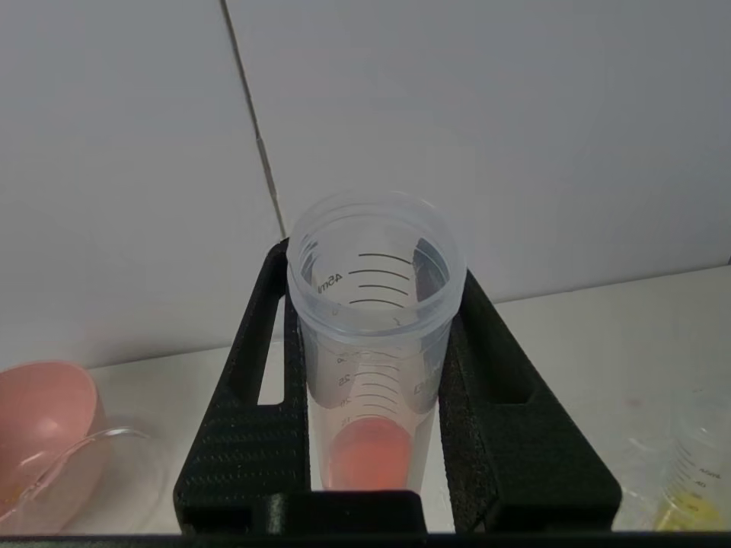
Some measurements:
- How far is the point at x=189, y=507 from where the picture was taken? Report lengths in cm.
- I'd estimate 6.3 cm.
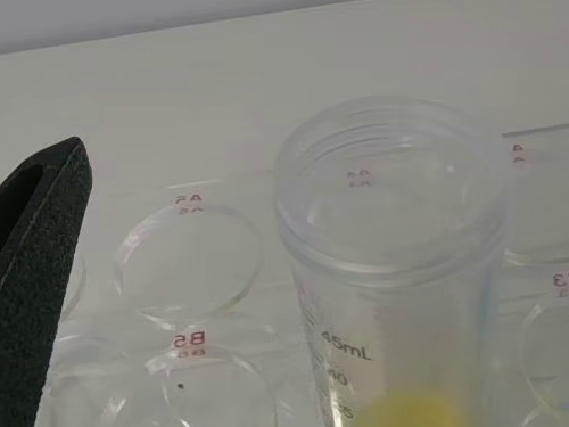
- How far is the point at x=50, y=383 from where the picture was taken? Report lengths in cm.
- I'd estimate 22.4 cm.
